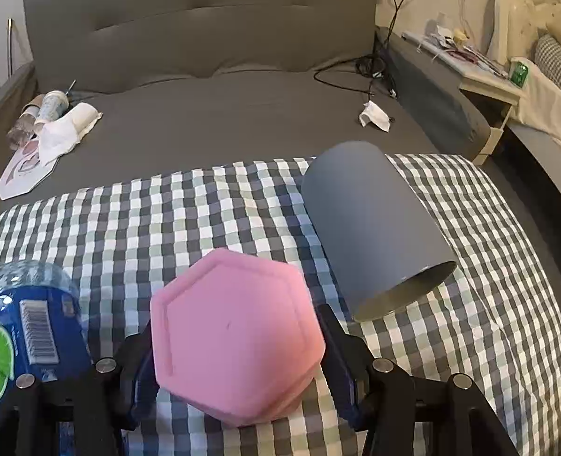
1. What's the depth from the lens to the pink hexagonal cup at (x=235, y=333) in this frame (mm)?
72
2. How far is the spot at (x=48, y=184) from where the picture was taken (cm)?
49.3
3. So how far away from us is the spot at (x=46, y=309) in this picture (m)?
0.106
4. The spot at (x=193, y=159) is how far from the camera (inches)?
22.3
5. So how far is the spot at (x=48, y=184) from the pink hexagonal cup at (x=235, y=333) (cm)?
67.3
